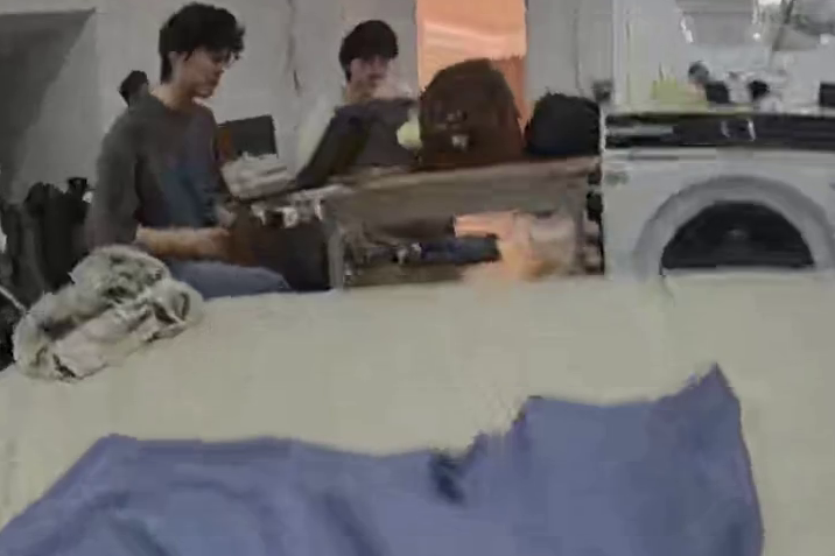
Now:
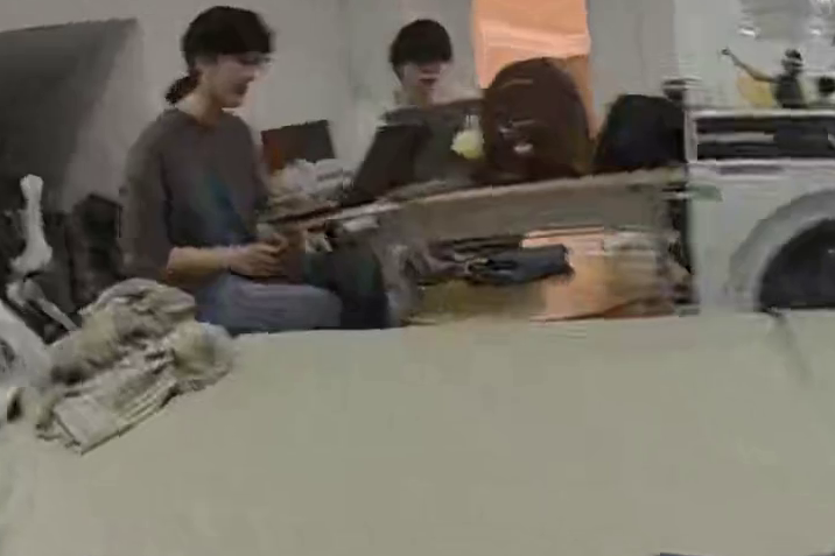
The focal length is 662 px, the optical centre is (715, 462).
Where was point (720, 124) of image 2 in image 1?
[628, 118]
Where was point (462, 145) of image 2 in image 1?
[404, 136]
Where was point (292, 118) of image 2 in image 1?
[241, 112]
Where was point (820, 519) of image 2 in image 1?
[653, 389]
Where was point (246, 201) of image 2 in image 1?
[207, 186]
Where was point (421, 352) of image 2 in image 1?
[360, 304]
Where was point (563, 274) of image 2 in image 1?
[492, 259]
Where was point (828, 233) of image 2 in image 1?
[723, 216]
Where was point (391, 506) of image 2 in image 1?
[341, 393]
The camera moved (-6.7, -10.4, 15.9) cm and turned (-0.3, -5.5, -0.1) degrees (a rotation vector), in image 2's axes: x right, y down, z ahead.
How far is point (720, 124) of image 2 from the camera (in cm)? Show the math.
Same point in image 1: (628, 118)
Lens distortion: too large to triangulate
Depth ≈ 111.8 cm
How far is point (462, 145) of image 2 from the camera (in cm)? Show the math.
Same point in image 1: (404, 136)
Lens distortion: too large to triangulate
Depth ≈ 120.7 cm
